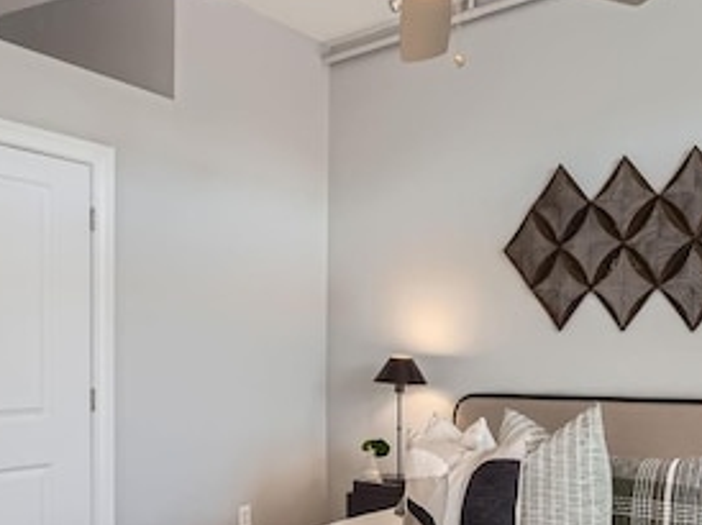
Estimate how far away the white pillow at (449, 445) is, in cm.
269.3
